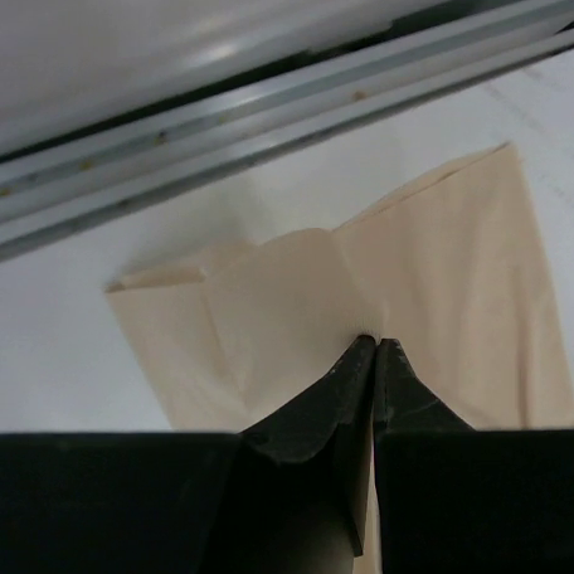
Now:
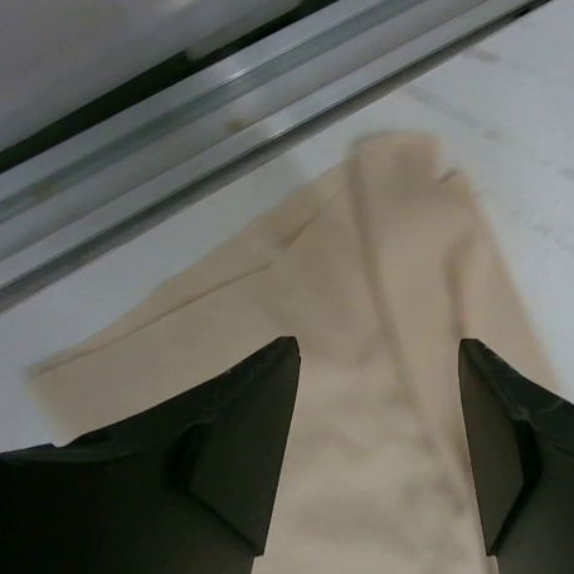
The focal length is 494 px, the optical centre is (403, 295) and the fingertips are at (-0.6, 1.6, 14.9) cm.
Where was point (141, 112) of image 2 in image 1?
[281, 82]
